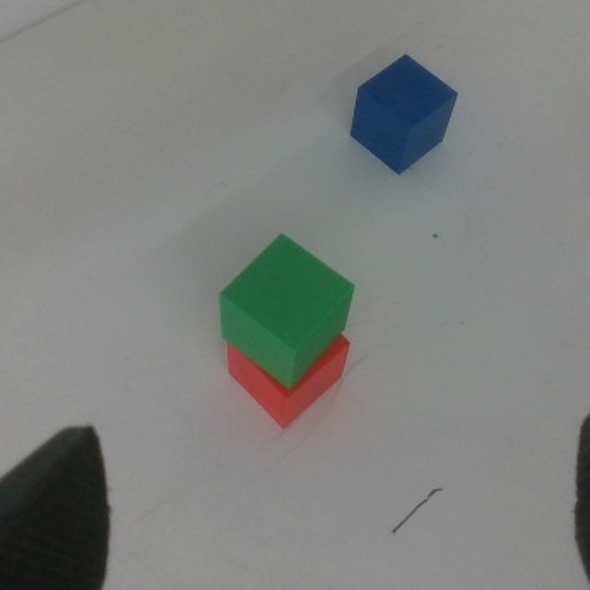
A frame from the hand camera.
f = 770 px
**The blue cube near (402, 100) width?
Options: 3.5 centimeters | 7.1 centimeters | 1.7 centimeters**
7.1 centimeters

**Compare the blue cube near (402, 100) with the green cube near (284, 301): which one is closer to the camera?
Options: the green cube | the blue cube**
the green cube

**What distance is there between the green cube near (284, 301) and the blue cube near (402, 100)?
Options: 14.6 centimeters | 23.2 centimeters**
23.2 centimeters

